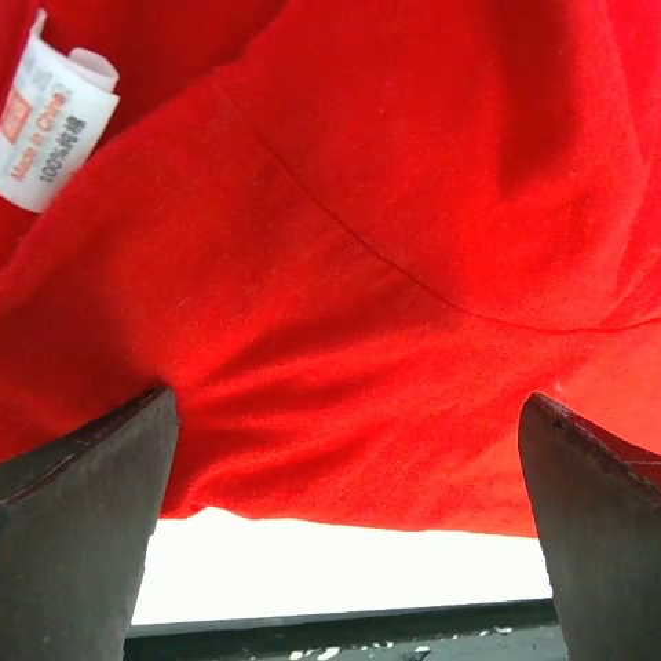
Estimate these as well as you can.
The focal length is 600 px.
- What's the remaining forward stroke to the white label (centimetres)?
= 1.6
- Where does the white label sit laterally compared with the fingertips (centimetres)?
= left by 5.3
